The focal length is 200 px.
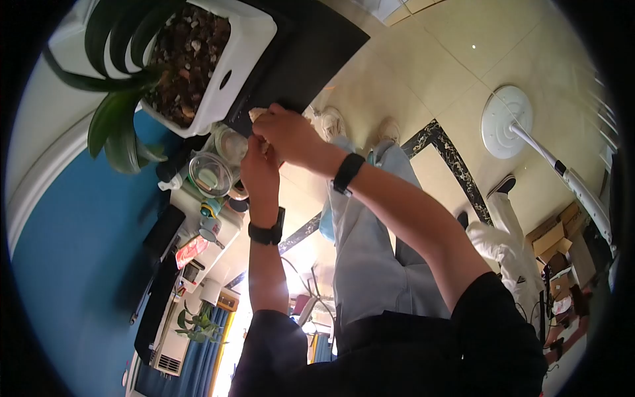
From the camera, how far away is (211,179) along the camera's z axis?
43.7cm

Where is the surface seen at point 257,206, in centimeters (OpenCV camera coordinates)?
(-9.5, 1.0, 33.1)

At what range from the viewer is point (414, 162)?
3.124 ft

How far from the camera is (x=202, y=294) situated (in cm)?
267.7

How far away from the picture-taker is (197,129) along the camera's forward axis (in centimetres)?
21.7

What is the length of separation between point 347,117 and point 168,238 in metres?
0.957

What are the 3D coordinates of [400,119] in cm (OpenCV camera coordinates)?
(40.5, -38.3, 84.2)

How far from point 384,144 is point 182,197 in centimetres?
87.1

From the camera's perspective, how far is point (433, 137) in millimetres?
860

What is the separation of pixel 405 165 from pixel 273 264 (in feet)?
2.228

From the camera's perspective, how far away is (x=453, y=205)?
104.2 cm

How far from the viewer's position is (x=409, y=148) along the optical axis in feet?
3.023

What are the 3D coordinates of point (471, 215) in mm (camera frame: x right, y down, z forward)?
(1079, 105, 1094)

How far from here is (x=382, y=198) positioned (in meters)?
0.256

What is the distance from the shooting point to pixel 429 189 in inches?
40.39

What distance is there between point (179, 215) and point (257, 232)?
597mm
